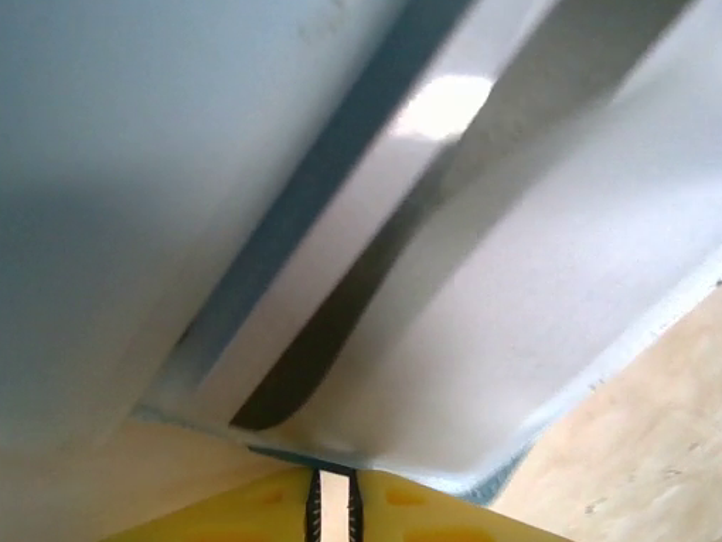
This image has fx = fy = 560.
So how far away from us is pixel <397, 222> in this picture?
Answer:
88 millimetres
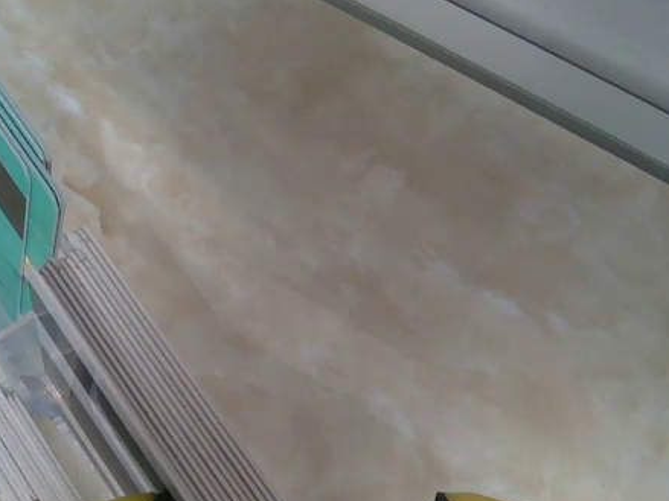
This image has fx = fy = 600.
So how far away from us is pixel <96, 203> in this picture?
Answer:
213 millimetres
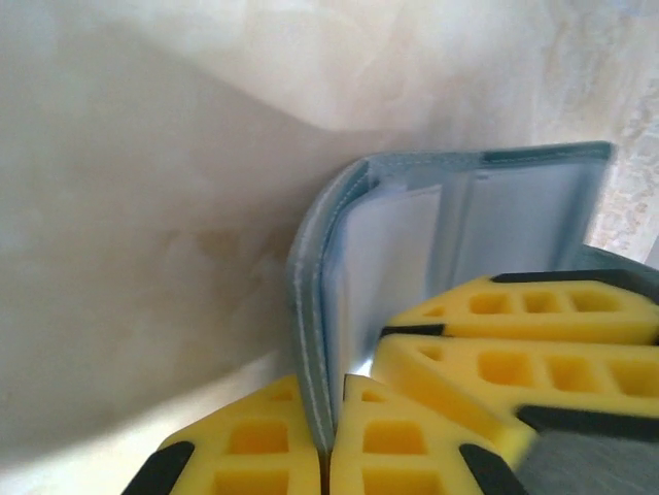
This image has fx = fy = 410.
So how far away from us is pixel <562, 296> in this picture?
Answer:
101 millimetres
